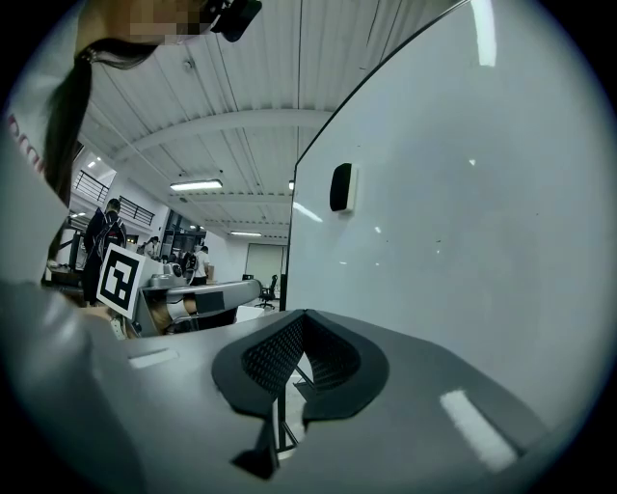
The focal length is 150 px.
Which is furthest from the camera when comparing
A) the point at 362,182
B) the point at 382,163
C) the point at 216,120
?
the point at 216,120

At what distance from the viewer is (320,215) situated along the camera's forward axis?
0.406 metres

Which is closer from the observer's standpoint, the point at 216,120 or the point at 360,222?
the point at 360,222

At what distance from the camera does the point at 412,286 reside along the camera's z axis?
17.4 centimetres

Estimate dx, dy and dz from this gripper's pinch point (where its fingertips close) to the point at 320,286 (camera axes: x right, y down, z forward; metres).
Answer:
(0.033, 0.056, 0.256)

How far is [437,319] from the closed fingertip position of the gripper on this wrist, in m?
0.173

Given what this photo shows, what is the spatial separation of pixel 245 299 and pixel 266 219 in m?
3.181

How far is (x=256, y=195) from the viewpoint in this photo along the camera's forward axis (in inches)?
102.74

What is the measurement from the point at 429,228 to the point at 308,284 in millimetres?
333

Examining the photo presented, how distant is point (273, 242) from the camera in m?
3.400

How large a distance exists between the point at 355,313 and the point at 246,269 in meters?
3.615

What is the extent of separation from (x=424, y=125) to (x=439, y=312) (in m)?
0.275

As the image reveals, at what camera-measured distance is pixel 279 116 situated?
1103mm

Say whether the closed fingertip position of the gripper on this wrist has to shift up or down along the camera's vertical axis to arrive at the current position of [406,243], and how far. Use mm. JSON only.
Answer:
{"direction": "up", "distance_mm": 52}

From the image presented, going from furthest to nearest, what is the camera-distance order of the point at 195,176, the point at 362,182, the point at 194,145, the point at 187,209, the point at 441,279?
the point at 187,209 → the point at 195,176 → the point at 194,145 → the point at 362,182 → the point at 441,279

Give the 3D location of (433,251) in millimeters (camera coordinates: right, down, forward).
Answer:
(159, 10, 155)

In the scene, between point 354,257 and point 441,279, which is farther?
point 354,257

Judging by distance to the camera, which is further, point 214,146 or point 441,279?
point 214,146

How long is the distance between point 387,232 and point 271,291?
3.328 metres

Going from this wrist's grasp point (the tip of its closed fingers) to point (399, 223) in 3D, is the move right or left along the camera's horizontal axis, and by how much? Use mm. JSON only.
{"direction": "right", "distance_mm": 145}

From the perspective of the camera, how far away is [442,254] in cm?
14.5

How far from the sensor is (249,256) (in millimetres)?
3381

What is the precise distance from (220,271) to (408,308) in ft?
13.732

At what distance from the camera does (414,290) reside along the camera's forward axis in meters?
0.171

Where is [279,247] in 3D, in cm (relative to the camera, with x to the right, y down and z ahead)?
(-74.8, 10.0, 341.9)

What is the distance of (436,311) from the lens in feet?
0.455

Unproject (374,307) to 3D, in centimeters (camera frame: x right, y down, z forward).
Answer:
(10.8, 10.8, 22.1)
